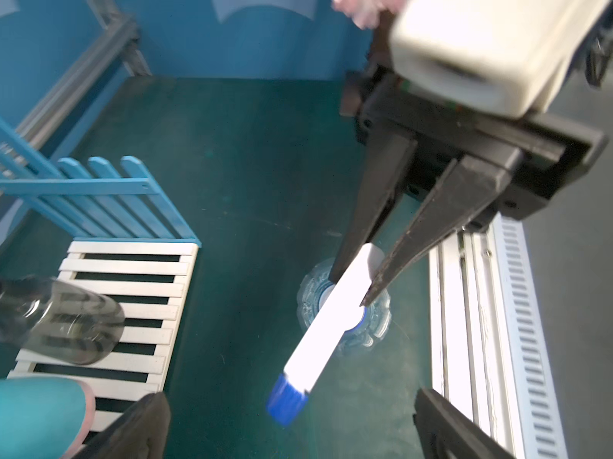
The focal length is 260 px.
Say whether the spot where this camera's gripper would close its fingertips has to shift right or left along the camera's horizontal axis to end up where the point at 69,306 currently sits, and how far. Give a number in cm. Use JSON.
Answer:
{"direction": "left", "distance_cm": 23.8}

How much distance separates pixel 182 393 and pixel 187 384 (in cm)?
1.1

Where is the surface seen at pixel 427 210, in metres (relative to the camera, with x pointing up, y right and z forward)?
(0.008, 0.058, 0.128)

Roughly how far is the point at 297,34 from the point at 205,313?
1.798 feet

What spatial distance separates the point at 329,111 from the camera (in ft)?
1.743

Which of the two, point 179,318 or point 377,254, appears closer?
point 377,254

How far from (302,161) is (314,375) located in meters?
0.392

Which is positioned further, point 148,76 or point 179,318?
point 148,76

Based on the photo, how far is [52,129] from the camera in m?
0.464

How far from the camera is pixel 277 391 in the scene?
0.119 meters

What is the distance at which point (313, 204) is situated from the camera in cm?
42.5

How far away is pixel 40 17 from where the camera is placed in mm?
466

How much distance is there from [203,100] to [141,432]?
62.1cm

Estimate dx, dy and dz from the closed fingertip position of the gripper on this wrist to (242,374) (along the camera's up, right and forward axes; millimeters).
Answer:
(-112, -74, 214)

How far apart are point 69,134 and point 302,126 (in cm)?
47.0

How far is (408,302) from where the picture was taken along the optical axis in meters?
0.346

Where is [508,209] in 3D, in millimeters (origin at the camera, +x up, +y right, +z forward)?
(9, 103, 138)

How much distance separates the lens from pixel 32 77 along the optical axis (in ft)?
1.524

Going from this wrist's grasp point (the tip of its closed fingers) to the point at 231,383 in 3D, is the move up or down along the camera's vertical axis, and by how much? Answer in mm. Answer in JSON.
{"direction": "down", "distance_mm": 121}

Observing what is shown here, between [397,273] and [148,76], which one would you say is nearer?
[397,273]

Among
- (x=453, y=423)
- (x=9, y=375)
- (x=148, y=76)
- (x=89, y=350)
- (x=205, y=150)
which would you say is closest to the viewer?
(x=453, y=423)

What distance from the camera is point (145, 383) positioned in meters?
0.289

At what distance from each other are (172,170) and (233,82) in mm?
259

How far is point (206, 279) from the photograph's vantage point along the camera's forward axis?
36.6 centimetres

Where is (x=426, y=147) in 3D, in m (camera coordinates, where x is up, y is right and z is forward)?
(0.038, 0.060, 0.136)

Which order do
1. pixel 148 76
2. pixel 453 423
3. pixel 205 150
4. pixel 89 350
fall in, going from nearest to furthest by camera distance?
1. pixel 453 423
2. pixel 89 350
3. pixel 205 150
4. pixel 148 76

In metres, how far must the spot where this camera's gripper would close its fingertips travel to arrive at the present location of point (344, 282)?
0.061
